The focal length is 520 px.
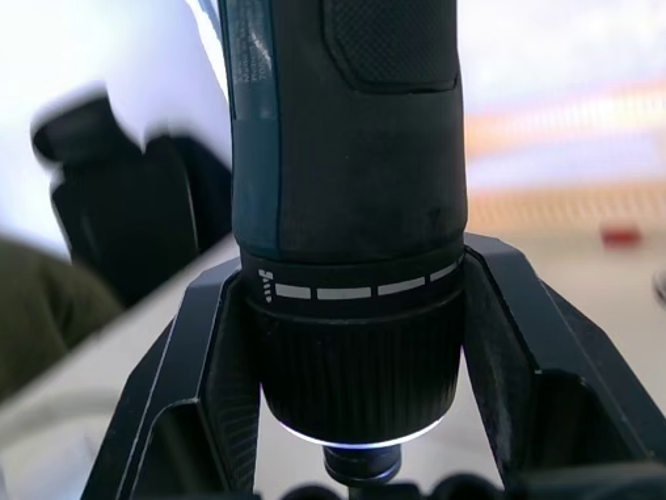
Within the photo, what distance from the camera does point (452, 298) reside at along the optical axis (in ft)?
0.266

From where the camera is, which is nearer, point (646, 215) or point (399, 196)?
point (399, 196)

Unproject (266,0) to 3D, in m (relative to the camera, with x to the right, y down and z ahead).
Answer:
(-0.009, -0.033, 0.065)

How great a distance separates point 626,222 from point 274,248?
1.508 ft

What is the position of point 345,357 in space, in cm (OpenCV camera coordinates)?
(0.2, 1.6, 7.9)

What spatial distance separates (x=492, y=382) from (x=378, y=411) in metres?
0.020

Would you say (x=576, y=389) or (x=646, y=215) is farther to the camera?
(x=646, y=215)

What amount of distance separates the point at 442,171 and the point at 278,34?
3.0cm

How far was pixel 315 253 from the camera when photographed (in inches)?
2.87

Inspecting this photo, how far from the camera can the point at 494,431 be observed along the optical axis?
0.247 ft

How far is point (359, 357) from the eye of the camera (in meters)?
0.079

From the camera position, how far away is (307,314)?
0.251ft

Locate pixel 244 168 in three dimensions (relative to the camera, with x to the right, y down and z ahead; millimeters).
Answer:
(-13, -12, 75)

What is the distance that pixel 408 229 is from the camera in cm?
7.3

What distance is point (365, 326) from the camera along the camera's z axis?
76mm

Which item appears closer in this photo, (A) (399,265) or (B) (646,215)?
(A) (399,265)

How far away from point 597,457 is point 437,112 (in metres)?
0.048

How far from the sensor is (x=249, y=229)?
7.6 cm

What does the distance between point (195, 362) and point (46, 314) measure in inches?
39.05

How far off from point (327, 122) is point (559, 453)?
0.052 metres

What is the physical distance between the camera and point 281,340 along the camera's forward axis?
0.080 m
